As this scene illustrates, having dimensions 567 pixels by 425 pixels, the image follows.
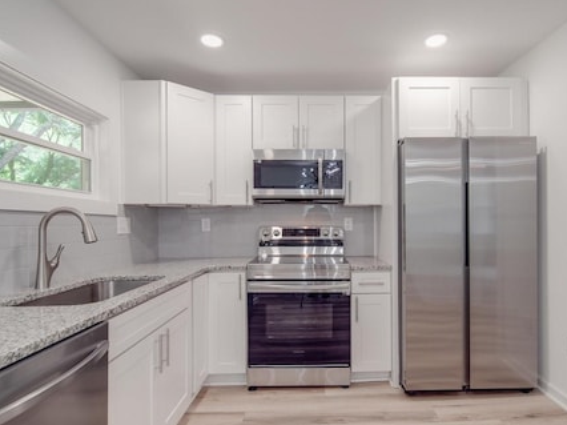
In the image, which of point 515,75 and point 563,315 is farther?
point 515,75

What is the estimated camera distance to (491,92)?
2323 millimetres

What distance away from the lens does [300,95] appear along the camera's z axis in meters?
2.89

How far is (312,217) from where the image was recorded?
3028 millimetres

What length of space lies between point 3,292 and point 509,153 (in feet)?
9.42

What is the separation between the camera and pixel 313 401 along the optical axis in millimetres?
2203

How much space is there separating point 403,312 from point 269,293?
3.07 feet

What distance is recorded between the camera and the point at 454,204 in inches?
84.4

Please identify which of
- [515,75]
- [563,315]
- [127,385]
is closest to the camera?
[127,385]

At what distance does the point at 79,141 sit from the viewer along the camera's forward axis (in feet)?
7.88

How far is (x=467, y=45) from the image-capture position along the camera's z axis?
7.33ft

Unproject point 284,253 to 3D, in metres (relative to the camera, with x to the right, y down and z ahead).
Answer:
(0.03, 0.37, 2.97)

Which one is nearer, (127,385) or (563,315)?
(127,385)

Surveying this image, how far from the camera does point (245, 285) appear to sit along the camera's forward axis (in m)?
2.46

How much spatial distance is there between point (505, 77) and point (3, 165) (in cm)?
316

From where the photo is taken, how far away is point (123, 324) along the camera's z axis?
1368 millimetres

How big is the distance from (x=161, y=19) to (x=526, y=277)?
2.80 metres

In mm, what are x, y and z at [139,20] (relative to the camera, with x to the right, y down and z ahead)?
(-827, -1122, 2124)

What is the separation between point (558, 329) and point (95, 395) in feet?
8.32

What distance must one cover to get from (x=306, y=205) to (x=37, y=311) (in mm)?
2111

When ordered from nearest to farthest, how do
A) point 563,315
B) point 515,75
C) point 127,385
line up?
point 127,385 < point 563,315 < point 515,75

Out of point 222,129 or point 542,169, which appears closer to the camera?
point 542,169

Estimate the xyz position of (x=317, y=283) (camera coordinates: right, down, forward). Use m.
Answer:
(0.26, 0.50, 2.37)
